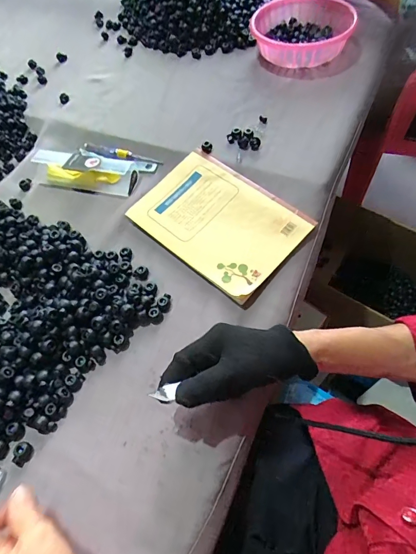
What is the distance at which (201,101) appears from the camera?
0.621 meters

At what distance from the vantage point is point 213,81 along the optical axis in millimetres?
616

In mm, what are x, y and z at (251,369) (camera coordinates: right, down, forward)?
(37, 80, 331)

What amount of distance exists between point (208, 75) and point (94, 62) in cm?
25.6

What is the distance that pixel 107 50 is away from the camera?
741 mm

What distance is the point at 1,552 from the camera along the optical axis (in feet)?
0.853

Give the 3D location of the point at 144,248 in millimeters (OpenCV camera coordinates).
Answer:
(-83, -38, 490)

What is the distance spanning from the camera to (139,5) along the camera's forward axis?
2.493 feet

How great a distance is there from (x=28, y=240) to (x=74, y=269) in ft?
0.301

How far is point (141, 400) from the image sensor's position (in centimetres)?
39.2

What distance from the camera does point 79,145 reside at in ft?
1.971

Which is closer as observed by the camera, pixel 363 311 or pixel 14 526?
pixel 14 526

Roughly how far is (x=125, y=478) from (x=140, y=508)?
2.8cm

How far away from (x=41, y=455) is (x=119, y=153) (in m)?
0.422

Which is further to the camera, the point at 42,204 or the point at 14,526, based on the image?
the point at 42,204

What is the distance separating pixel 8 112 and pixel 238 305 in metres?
0.533

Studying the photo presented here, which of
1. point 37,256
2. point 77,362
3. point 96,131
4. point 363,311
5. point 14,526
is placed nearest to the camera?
point 14,526

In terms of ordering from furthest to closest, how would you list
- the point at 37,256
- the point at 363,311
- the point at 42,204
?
the point at 363,311 > the point at 42,204 > the point at 37,256

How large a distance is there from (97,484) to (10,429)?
0.104 metres

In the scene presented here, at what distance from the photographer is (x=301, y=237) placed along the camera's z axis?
1.510 feet

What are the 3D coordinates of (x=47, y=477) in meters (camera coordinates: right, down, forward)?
(-0.151, 0.189, 0.364)

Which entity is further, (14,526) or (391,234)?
(391,234)

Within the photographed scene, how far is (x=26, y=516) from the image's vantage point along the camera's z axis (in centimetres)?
28.9
